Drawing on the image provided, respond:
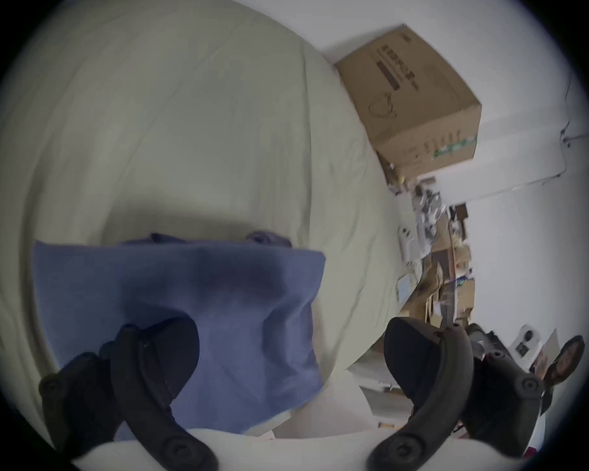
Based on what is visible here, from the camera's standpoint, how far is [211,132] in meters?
0.160

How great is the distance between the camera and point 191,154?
14.3 centimetres

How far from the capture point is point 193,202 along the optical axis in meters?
0.141

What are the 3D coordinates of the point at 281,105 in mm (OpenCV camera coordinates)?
(-20, -213, 251)

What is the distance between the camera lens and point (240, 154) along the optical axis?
0.600 feet

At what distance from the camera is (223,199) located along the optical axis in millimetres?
163

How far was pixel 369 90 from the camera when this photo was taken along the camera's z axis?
598mm

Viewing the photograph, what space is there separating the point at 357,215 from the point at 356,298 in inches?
6.61

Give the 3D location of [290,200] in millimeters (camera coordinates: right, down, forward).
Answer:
(-4, -43, 227)

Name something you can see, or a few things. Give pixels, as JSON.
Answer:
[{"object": "shirt", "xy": [189, 310]}]

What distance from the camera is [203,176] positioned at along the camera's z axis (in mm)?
150

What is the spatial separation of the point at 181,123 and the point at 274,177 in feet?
0.405

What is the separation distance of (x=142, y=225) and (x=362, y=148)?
570 millimetres

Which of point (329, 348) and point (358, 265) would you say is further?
point (358, 265)

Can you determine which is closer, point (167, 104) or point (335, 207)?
point (167, 104)

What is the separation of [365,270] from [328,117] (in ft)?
1.152

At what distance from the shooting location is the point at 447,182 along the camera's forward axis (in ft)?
6.438

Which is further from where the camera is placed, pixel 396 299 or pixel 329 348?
pixel 396 299
